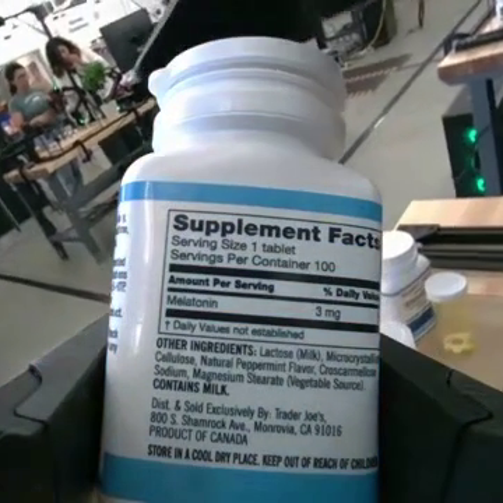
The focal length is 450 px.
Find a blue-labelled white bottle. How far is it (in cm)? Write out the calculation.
Pixel: (245, 266)
Edge pixels: (113, 268), (380, 273)
Size in pixels = sqrt((380 - 113)^2 + (273 - 268)^2) = 267 px
Real size: about 4.4 cm
Distance = focal length * real size / size in pixels = 450 * 4.4 / 267 = 7.4 cm
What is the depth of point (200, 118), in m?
0.081
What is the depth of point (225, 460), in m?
0.066
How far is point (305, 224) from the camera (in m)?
0.071
